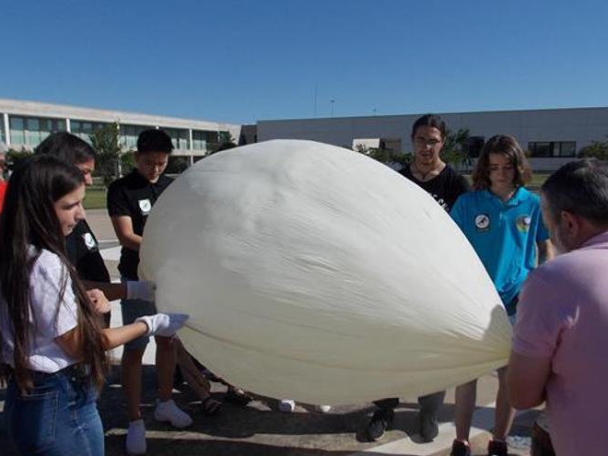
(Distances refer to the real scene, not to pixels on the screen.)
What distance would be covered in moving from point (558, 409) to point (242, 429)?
8.13ft

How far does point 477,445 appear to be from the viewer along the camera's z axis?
131 inches

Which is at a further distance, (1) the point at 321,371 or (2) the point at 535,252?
(2) the point at 535,252

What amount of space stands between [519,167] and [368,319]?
180cm

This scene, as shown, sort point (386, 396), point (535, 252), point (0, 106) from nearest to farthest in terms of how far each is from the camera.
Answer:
point (386, 396), point (535, 252), point (0, 106)

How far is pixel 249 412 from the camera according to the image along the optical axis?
12.6ft

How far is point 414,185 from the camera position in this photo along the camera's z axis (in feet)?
6.77

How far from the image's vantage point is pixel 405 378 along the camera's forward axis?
1745mm

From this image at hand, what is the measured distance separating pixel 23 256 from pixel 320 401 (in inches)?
43.6

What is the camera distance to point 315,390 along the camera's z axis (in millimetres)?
1828

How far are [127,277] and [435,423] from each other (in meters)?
2.15

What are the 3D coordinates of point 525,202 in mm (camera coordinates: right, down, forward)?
(1230, -143, 3046)

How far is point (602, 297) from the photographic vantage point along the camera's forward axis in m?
1.37

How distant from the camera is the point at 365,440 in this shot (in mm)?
3408

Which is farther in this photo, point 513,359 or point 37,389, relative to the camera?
point 37,389

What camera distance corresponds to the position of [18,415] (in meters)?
2.00

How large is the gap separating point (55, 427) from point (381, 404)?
82.7 inches

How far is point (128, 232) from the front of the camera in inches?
134

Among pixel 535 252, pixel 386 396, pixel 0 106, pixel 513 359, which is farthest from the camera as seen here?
pixel 0 106

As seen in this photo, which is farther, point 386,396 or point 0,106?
point 0,106

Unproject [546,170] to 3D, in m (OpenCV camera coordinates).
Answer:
(22.36, -5.26, 50.53)

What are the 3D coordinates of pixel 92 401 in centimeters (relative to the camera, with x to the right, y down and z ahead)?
(-81, 66, 213)

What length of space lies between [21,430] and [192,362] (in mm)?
2124
